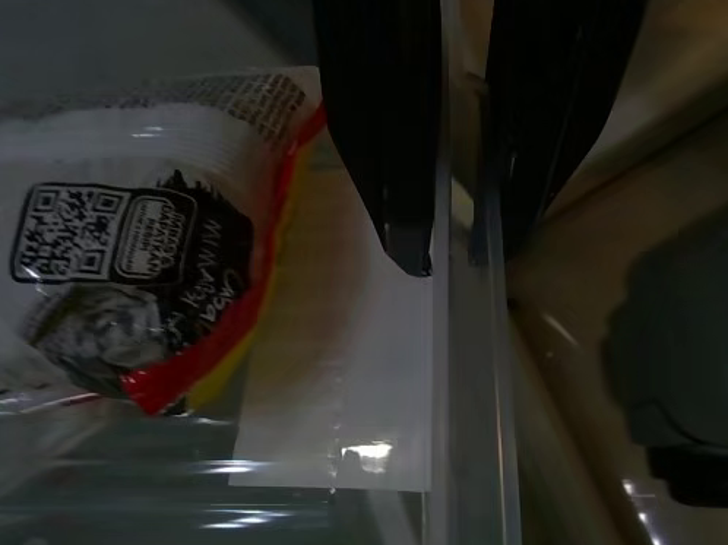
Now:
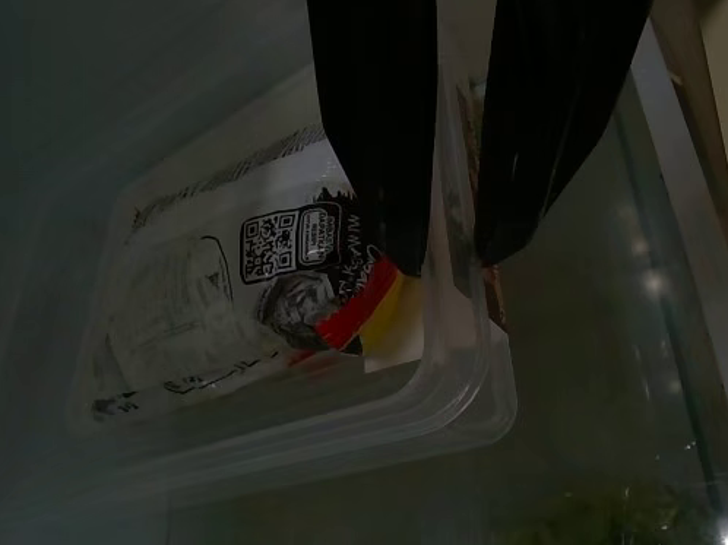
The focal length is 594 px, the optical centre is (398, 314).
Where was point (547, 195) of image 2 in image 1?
on the gripper
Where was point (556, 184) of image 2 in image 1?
on the gripper
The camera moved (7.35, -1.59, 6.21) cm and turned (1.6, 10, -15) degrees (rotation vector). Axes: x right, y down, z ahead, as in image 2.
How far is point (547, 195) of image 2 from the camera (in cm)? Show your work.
In image 1: it moves with the camera, so can't triangulate
Depth by eye ~ 8.3 cm
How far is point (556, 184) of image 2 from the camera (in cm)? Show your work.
In image 1: it moves with the camera, so can't triangulate
Depth by eye ~ 8.2 cm
